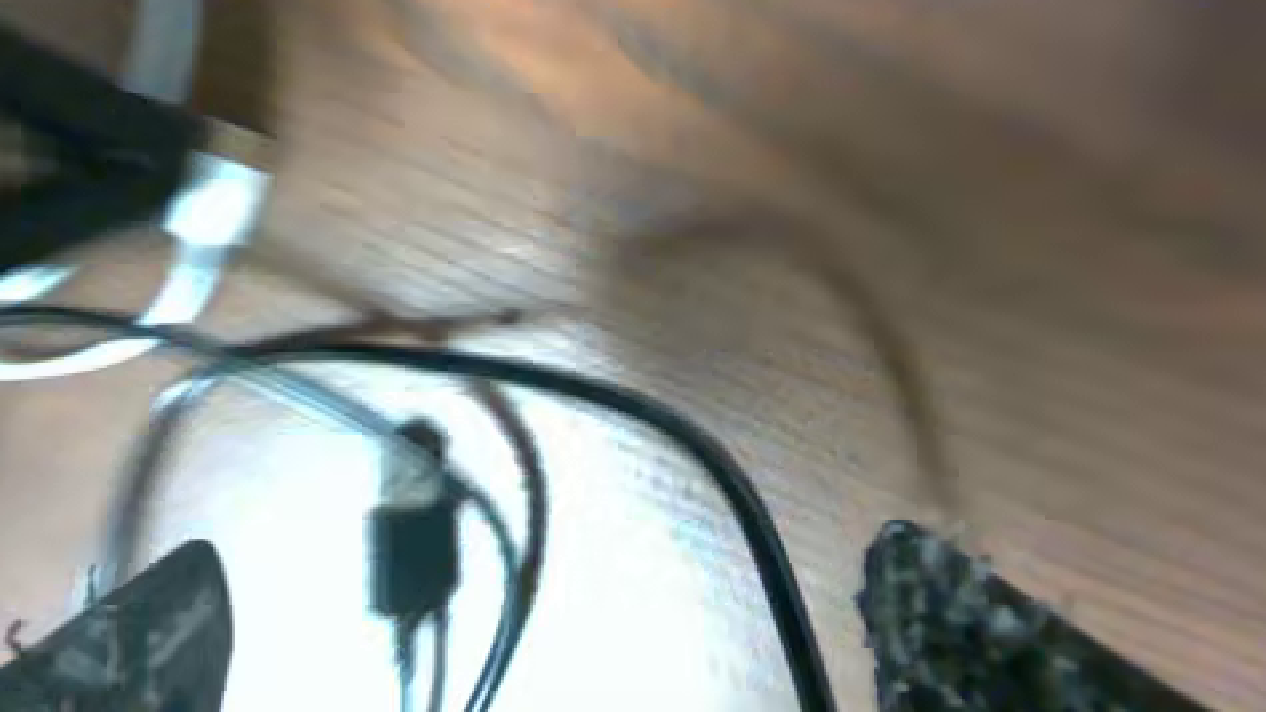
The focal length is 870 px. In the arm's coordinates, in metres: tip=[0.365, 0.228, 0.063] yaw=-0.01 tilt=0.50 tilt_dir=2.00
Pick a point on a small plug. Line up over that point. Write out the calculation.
Small plug: pixel (411, 545)
Where the gripper would land: (612, 503)
Gap right in the picture: about -0.041 m
Gap up in the picture: about -0.010 m
Picture right, in the arm's axes = (cos(yaw), sin(yaw)) = (cos(-0.01), sin(-0.01)) = (1.000, -0.010)
Picture up, in the arm's axes = (-sin(yaw), cos(yaw)) = (0.010, 1.000)
Move = gap right * picture right + gap up * picture up = -0.041 * (1.000, -0.010) + (-0.010) * (0.010, 1.000) = (-0.041, -0.010) m
New position = tip + move = (0.365, 0.228) + (-0.041, -0.010) = (0.324, 0.218) m
Length of the move = sqrt((-0.041)^2 + (-0.010)^2) = 0.042 m
Already lined up (within 0.02 m)? 0.042 >= 0.02, so no
